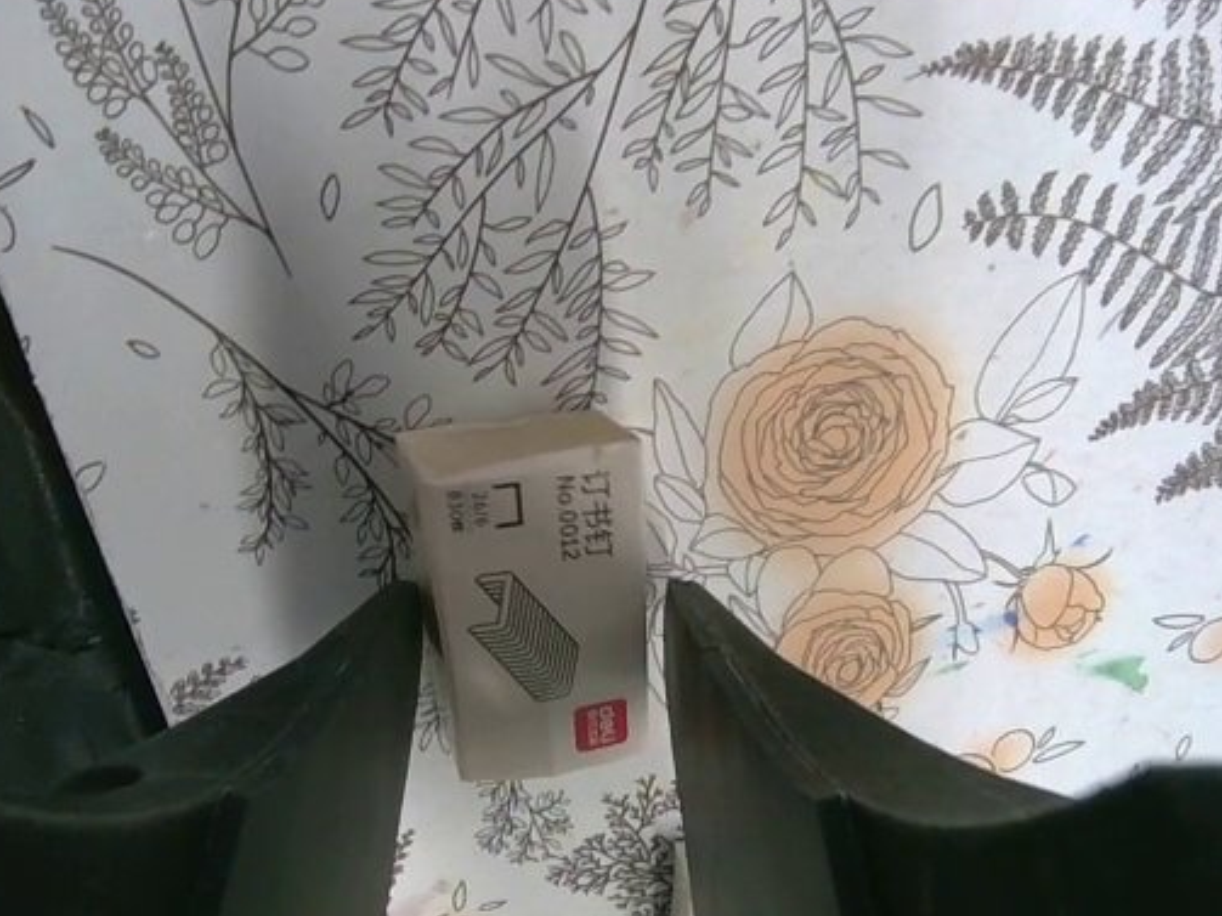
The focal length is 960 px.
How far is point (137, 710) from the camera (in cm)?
15.8
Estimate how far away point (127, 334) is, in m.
0.131
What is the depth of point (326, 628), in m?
0.153
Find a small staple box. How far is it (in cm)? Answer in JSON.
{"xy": [525, 506], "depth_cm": 13.0}
